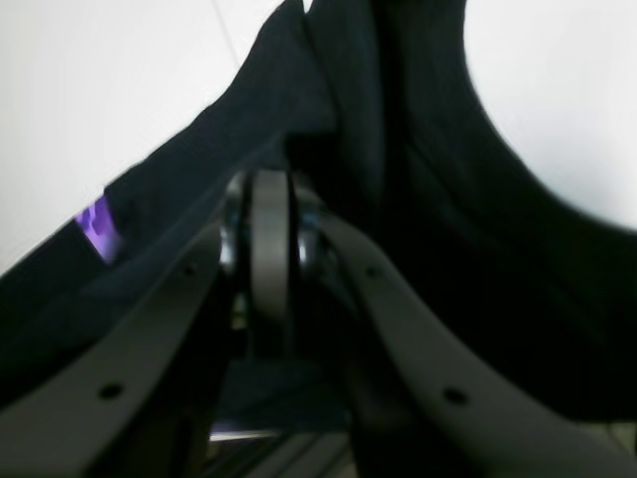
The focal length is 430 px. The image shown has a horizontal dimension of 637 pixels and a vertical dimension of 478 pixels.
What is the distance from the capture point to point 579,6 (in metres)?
0.157

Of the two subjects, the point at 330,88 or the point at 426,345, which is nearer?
the point at 426,345

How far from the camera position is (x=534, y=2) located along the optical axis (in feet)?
0.534

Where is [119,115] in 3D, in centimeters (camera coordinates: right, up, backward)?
(-13.3, 8.2, -27.5)

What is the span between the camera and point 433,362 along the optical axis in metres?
0.065

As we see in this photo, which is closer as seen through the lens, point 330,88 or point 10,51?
point 330,88

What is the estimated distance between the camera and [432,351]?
6.7cm

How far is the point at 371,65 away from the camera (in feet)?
0.564

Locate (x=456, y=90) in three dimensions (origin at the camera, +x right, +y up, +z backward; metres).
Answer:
(0.051, 0.055, -0.165)

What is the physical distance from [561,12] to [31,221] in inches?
14.96

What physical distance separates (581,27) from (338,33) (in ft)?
0.285

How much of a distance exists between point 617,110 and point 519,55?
3.8cm

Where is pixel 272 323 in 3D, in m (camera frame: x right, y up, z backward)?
(-0.011, -0.019, -0.095)

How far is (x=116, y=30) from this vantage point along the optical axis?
0.269 metres

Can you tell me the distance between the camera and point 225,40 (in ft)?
0.746

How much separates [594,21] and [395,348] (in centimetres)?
15.2

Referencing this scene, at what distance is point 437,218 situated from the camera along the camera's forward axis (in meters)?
0.167

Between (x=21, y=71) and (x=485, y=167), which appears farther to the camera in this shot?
(x=21, y=71)

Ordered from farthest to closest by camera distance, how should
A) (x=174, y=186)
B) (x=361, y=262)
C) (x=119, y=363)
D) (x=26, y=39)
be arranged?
1. (x=26, y=39)
2. (x=174, y=186)
3. (x=361, y=262)
4. (x=119, y=363)

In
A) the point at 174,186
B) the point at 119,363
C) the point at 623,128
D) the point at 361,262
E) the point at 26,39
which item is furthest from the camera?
the point at 26,39

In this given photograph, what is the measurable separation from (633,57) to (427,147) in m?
0.070

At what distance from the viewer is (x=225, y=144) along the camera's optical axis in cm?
21.0
